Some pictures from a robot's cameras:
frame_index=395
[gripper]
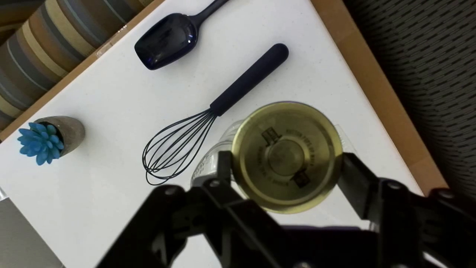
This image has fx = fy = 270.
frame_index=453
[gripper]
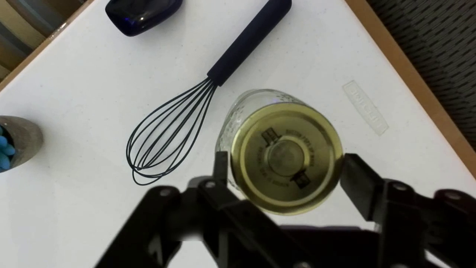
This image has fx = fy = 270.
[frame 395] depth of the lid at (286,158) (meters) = 0.155
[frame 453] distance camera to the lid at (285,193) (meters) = 0.154
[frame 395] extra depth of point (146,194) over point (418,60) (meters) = 0.072
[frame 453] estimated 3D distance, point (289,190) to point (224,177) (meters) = 0.046
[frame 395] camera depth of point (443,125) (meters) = 0.400
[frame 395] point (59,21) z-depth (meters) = 0.453
